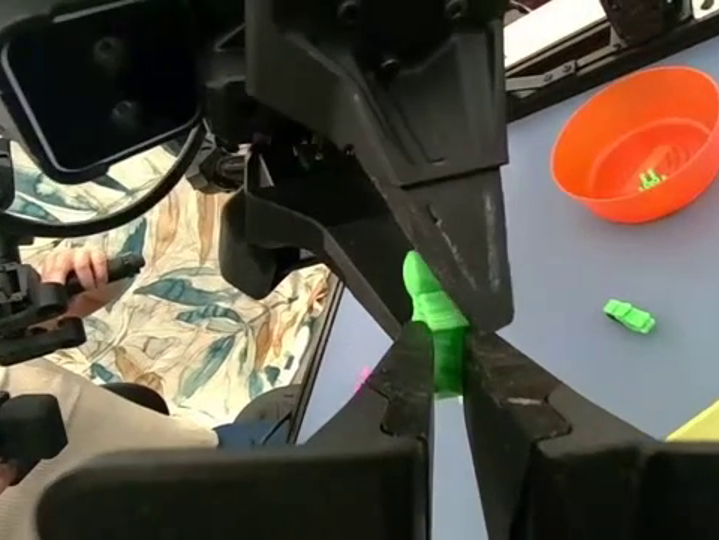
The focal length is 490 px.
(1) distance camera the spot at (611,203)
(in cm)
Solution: about 32 cm
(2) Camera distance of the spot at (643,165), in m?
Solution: about 0.36 m
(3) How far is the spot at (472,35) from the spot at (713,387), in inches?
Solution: about 10 in
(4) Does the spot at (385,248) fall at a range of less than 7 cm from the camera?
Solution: no
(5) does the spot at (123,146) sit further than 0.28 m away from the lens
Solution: no
